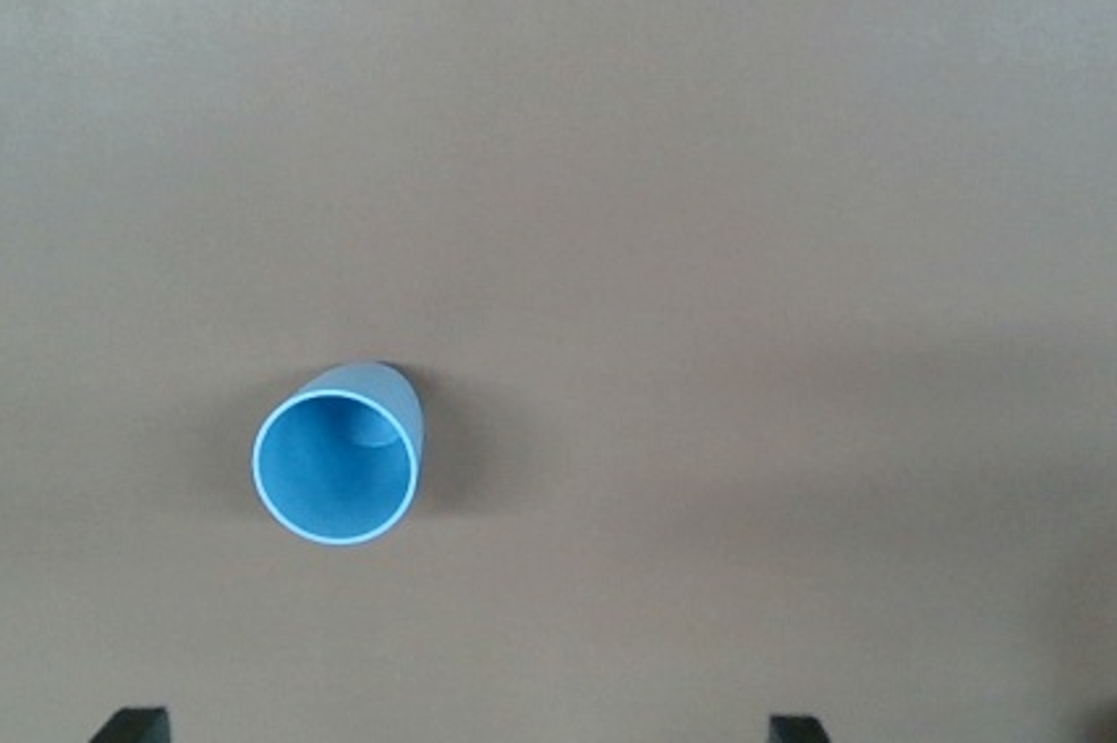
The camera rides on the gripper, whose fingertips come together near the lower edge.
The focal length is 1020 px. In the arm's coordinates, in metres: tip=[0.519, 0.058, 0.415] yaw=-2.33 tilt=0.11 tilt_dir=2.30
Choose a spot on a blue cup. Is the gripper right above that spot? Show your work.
Blue cup: at (338, 451)
Where the gripper would land: (524, 312)
Error right in the image ≈ -0.104 m
Error up in the image ≈ -0.072 m
Image right, in the arm's axes = (cos(yaw), sin(yaw)) = (cos(-2.33), sin(-2.33)) = (-0.688, -0.725)
Image up, in the arm's axes = (-sin(yaw), cos(yaw)) = (0.725, -0.688)
Move = error right × image right + error up × image up = -0.104 × (-0.688, -0.725) + (-0.072) × (0.725, -0.688) = (0.019, 0.125) m
Target = tip + move = (0.519, 0.058) + (0.019, 0.125) = (0.538, 0.183) m
Length of the move = √(0.019² + 0.125²) = 0.126 m
Lined up (within 0.02 m)? 0.126 ≥ 0.02, so no
